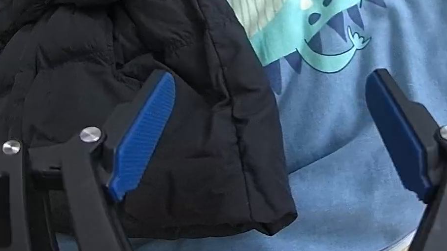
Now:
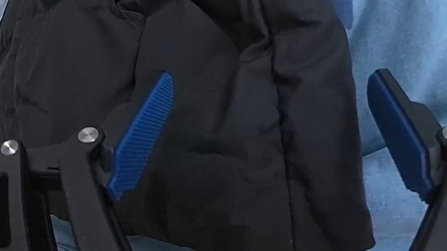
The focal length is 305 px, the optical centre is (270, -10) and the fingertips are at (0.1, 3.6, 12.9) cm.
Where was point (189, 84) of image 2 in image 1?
[178, 126]
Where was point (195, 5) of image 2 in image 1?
[179, 76]
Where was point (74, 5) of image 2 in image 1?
[81, 68]
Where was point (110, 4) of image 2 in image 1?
[112, 70]
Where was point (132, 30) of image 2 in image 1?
[131, 91]
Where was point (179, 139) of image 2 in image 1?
[179, 150]
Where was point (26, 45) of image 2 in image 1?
[36, 93]
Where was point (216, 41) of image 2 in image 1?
[195, 100]
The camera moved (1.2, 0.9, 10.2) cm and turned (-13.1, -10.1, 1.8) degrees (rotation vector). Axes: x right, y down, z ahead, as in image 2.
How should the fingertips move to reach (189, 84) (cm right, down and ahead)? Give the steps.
Match in image 1: (178, 126)
Lens distortion: too large to triangulate
Depth by eye ≈ 14.7 cm
Right of the camera ≈ -4.2 cm
Down from the camera ≈ 4.8 cm
From the fingertips = (right, down, depth) - fingertips = (-4.2, 4.8, 14.7) - (0.1, 3.6, 12.9) = (-4.3, 1.2, 1.8) cm
Between the fingers? maybe
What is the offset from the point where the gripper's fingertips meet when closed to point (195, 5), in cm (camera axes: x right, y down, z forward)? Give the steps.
Match in image 1: (179, 76)
Lens distortion: too large to triangulate
Depth by eye ≈ 18.2 cm
Right of the camera = (x - centre x) × depth / focal length = (195 - 270) × 18.2 / 305 = -4.5 cm
Down from the camera = (y - centre y) × depth / focal length = (5 - (-10)) × 18.2 / 305 = 0.9 cm
From the fingertips = (right, down, depth) - fingertips = (-4.5, 0.9, 18.2) - (0.1, 3.6, 12.9) = (-4.6, -2.7, 5.3) cm
Between the fingers? no
